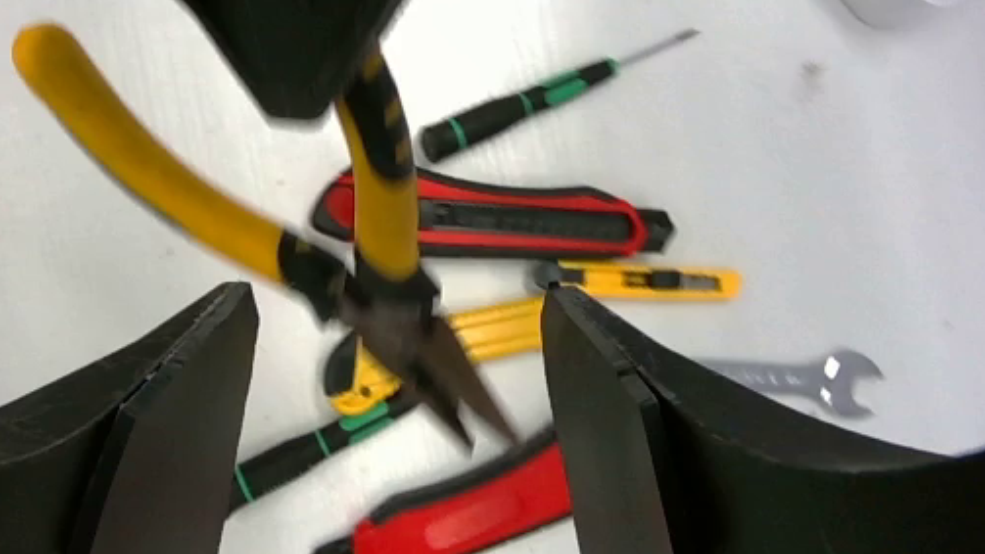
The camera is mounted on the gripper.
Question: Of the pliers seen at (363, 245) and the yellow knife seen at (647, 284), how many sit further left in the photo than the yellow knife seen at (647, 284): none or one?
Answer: One

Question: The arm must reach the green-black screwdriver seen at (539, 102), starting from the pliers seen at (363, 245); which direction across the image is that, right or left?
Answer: Right

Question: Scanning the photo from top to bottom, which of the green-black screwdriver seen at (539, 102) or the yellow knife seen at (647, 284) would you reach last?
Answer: The yellow knife

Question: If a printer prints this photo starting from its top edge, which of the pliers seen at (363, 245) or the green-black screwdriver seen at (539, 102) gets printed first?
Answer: The green-black screwdriver

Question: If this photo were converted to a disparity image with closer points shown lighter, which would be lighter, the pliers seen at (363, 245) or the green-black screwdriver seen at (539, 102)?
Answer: The pliers

